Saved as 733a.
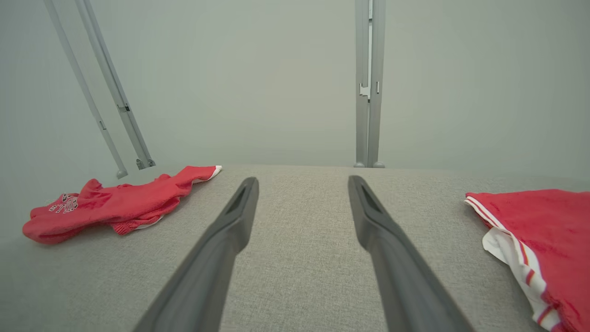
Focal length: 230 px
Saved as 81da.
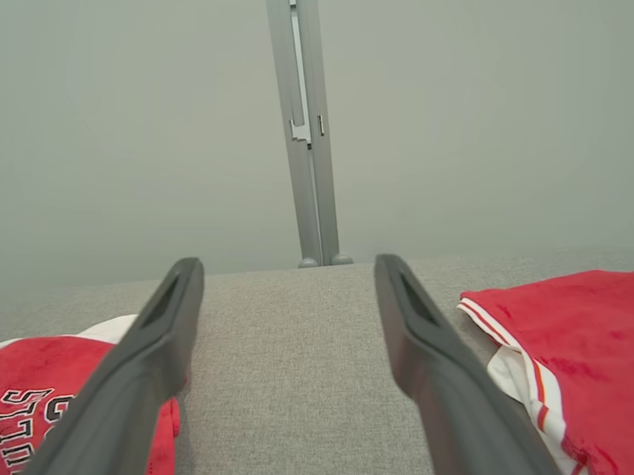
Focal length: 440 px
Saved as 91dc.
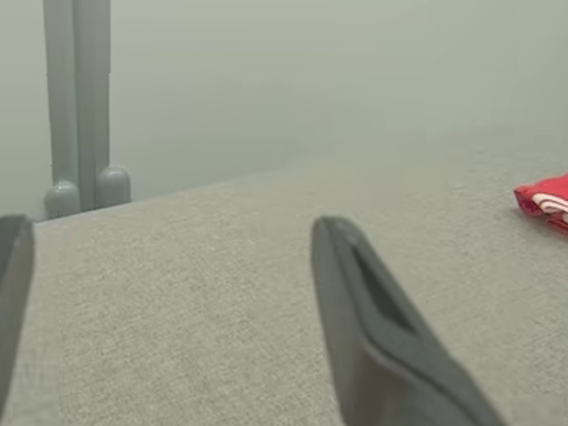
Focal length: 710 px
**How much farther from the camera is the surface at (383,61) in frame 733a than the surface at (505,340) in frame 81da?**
32.7 centimetres

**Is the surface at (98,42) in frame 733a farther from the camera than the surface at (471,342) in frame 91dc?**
yep

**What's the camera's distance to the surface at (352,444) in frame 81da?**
27.9 centimetres

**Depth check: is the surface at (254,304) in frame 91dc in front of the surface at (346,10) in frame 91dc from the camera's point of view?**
yep

